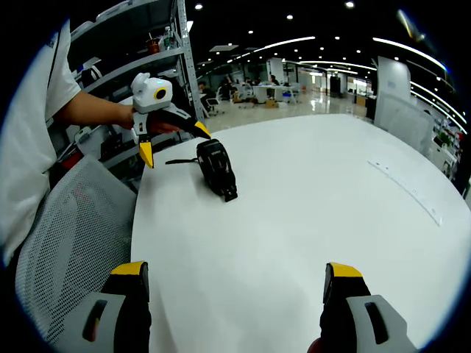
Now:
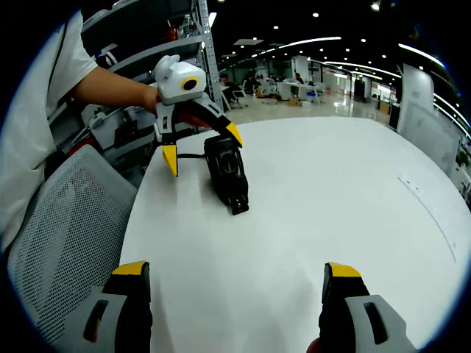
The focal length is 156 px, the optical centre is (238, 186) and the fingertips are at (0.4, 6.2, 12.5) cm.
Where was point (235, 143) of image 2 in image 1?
[221, 145]
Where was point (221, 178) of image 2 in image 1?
[214, 173]
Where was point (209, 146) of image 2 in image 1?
[201, 149]
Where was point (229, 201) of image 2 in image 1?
[222, 191]
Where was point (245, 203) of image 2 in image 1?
[234, 192]
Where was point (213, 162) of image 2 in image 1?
[206, 161]
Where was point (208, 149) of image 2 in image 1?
[201, 152]
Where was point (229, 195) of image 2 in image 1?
[221, 187]
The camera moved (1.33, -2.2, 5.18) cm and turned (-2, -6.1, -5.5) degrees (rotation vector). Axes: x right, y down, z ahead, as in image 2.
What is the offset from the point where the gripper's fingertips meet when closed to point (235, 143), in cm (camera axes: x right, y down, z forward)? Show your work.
Same point in image 1: (221, 145)
Lens distortion: small
Corrected for the turn = (221, 145) rotated by (2, 6.1, 5.5) degrees = (242, 139)
Disparity in x = 242 - 235 = 7 px, too small to triangulate
Depth by eye ≈ 22.4 cm
Right of the camera = (x - centre x) · depth / focal length = (235 - 238) · 22.4 / 156 = -0.4 cm
Down from the camera = (y - centre y) · depth / focal length = (143 - 186) · 22.4 / 156 = -6.2 cm
From the fingertips = (right, down, depth) - fingertips = (-0.4, -6.2, 22.4) - (0.4, 6.2, 12.5) = (-0.8, -12.4, 9.9) cm
Would the fingertips close on that exact spot? no
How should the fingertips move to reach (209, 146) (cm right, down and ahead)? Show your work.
Same point in image 1: (201, 149)
Lens distortion: too large to triangulate
Depth by eye ≈ 22.2 cm
Right of the camera ≈ -4.2 cm
Down from the camera ≈ -5.9 cm
From the fingertips = (right, down, depth) - fingertips = (-4.2, -5.9, 22.2) - (0.4, 6.2, 12.5) = (-4.6, -12.1, 9.7) cm
Would the fingertips close on that exact spot? no
